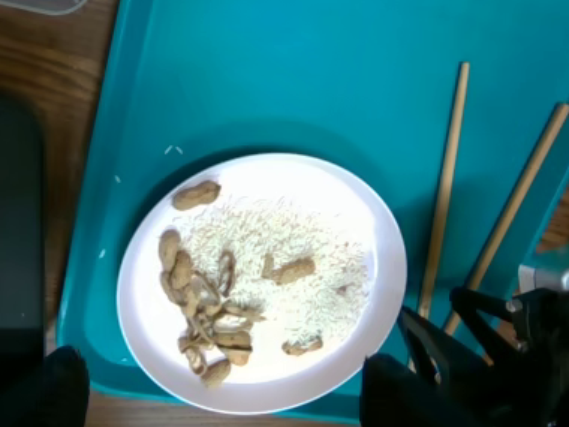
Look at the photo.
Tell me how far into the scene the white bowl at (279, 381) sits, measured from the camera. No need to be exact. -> Around 0.35 meters.
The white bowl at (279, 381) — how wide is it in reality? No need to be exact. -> Around 0.19 meters.
